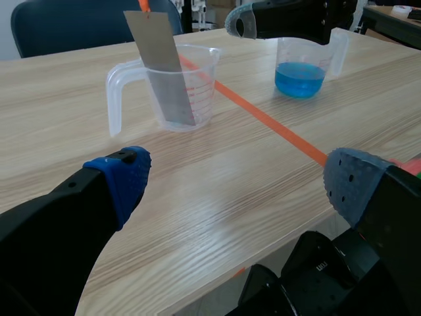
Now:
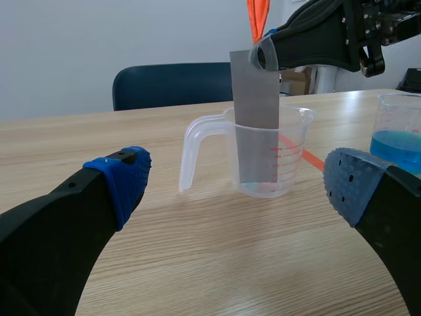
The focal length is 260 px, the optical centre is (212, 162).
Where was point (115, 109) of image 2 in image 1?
[22, 56]
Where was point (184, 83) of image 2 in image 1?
[97, 20]
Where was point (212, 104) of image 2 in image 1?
[131, 43]
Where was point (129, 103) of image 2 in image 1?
[37, 45]
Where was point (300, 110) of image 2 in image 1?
[210, 50]
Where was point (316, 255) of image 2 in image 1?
[227, 170]
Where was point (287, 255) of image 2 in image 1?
[205, 173]
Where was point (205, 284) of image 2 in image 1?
[143, 204]
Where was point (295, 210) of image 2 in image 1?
[212, 138]
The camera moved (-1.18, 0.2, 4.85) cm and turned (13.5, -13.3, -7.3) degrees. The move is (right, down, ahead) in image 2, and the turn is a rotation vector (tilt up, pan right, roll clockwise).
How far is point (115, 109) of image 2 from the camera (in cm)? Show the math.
Same point in image 1: (22, 56)
Lens distortion: small
With the camera's turn undone = (22, 56) rotated by (-13.5, 13.3, 7.3) degrees = (119, 115)
Parallax in y = 115 − 109 = 6 px, too small to triangulate
Estimated depth ≈ 69.6 cm
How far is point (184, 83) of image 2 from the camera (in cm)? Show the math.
Same point in image 1: (97, 20)
Lens distortion: small
With the camera's turn undone = (97, 20) rotated by (-13.5, 13.3, 7.3) degrees = (183, 90)
Parallax in y = 90 − 83 = 7 px, too small to triangulate
Estimated depth ≈ 76.5 cm
